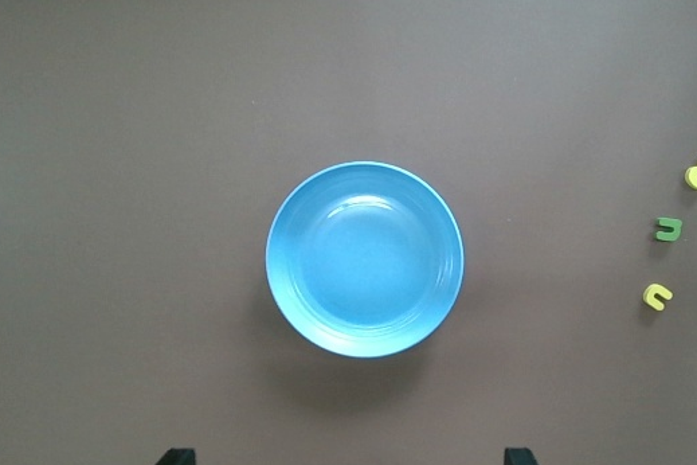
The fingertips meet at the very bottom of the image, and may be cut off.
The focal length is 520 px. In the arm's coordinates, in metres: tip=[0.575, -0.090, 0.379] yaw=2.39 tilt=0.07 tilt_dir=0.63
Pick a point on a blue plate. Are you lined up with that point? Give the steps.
Blue plate: at (364, 260)
Going straight down, the gripper lands at: (379, 265)
Gap right in the picture ≈ -0.015 m
Gap up in the picture ≈ 0.005 m
Picture right, in the arm's axes = (cos(yaw), sin(yaw)) = (cos(2.39), sin(2.39)) = (-0.731, 0.683)
Picture up, in the arm's axes = (-sin(yaw), cos(yaw)) = (-0.683, -0.731)
Move = gap right · picture right + gap up · picture up = -0.015 · (-0.731, 0.683) + 0.005 · (-0.683, -0.731) = (0.008, -0.014) m
Target = tip + move = (0.575, -0.090) + (0.008, -0.014) = (0.583, -0.104) m
Length of the move = √(0.008² + (-0.014)²) = 0.016 m
Lined up (within 0.02 m)? 0.016 < 0.02, so yes
